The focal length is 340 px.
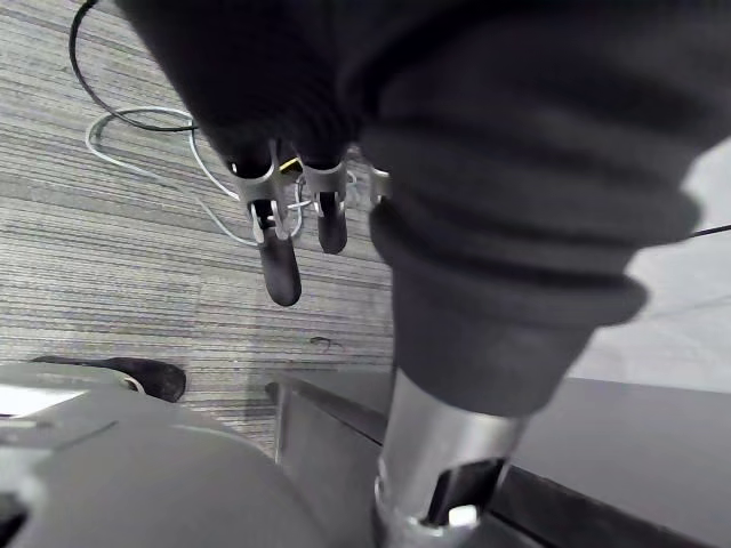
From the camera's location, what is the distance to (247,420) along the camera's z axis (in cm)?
56.2

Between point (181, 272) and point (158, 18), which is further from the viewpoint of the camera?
point (181, 272)

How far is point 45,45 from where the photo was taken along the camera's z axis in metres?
0.474

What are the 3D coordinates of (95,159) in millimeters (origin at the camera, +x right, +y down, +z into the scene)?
(-398, -182, 496)

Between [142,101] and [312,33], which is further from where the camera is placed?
[142,101]

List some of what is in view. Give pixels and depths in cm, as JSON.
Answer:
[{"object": "wood-look floor", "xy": [103, 230], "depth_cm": 49.6}]

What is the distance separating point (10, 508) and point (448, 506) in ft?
0.272

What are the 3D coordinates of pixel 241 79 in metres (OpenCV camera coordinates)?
(-0.029, -0.045, 0.075)

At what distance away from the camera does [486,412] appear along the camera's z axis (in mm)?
69

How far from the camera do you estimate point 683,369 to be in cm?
45.1

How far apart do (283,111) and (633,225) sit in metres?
0.077

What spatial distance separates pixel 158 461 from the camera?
0.077 meters

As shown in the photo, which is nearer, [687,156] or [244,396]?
[687,156]

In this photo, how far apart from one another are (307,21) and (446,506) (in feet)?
0.346

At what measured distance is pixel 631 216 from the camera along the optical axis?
0.055 metres

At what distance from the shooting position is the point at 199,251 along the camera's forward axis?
0.546 m

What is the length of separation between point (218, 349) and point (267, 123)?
0.528 m

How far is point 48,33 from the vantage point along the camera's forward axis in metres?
0.476
